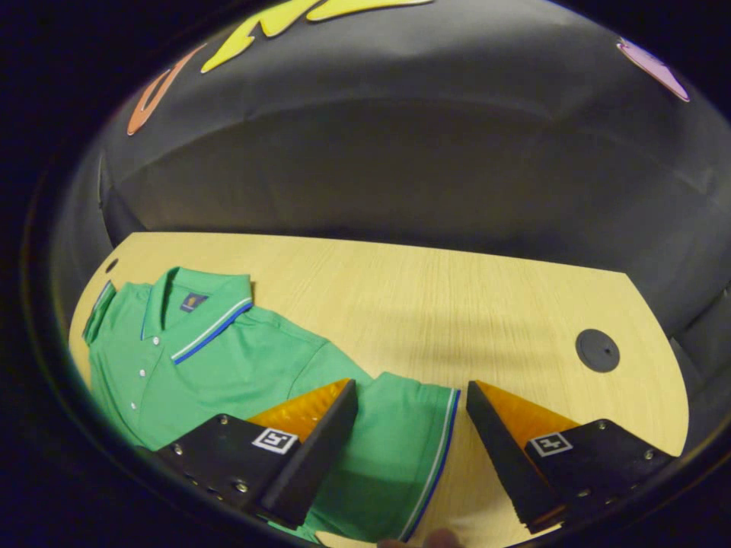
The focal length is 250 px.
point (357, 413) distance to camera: 0.13 meters
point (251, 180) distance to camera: 0.27 meters
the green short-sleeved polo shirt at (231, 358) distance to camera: 0.16 meters
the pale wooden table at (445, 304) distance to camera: 0.19 meters
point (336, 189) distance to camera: 0.26 meters
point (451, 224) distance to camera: 0.26 meters
